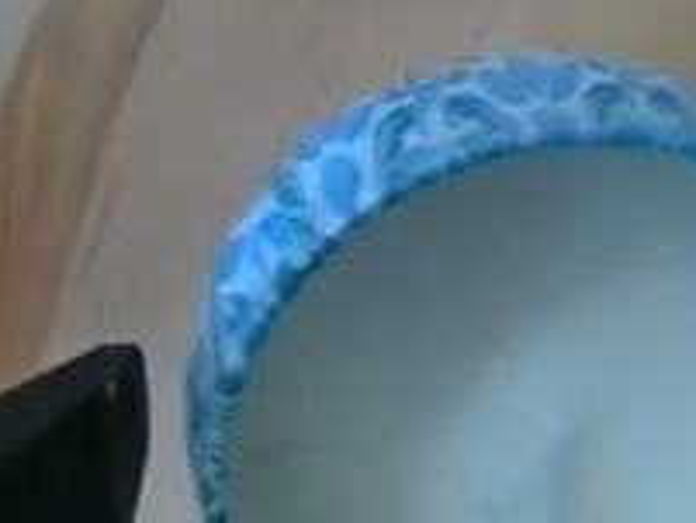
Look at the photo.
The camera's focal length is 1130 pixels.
Query: What is the distance between the camera and the spot at [327, 119] in mm? Number only.
Result: 125
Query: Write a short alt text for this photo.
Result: Close-up of a patterned bowl on a table
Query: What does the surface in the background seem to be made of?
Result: Light-coloured wood
Query: How far away from the viewer does the spot at [476, 486] sit in mm? Number only.
Result: 106
Query: Where along the depth axis is the small blue patterned bowl at [548, 431], counting from the camera in mm? Number only.
Result: 104
Query: The spot at [434, 271] is how far from the camera in mm? Number only.
Result: 96
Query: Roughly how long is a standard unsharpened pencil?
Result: About 19 centimetres
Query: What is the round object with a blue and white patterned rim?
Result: It looks like a bowl with a pale inside.
